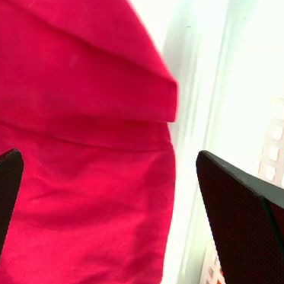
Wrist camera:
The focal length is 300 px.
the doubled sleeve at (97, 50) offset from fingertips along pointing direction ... 2.3 inches
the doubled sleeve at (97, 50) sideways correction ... Left 0.3 inches
